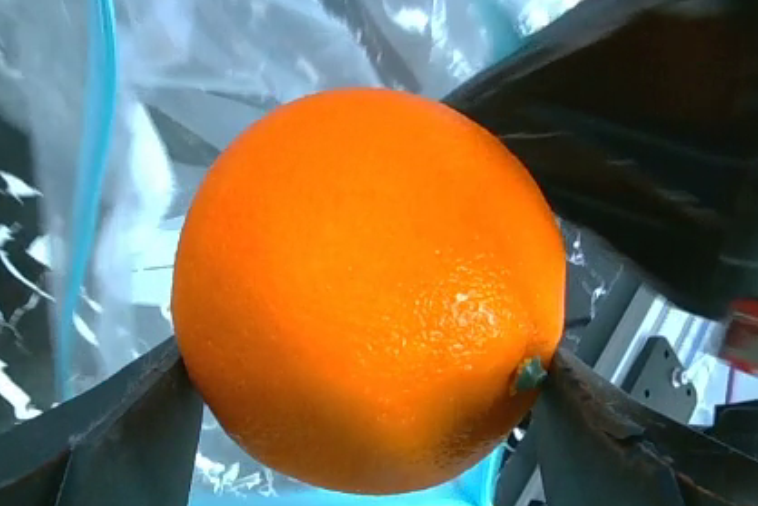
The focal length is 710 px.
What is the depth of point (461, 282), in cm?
11.1
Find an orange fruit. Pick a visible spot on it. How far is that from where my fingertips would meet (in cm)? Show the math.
Where the fingertips would meet: pixel (370, 363), depth ≈ 14.9 cm
Orange fruit: pixel (367, 283), depth ≈ 10.9 cm
Forward = object depth − fingertip depth = 10.9 − 14.9 = -4.0 cm
Right of the fingertips ≈ 0.0 cm
Down from the fingertips ≈ -1.7 cm
Straight-line distance = √(forward² + right² + down²) = √((-4.0)² + 0.0² + (-1.7)²) = 4.3 cm
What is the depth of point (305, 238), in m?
0.11
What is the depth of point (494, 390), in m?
0.12
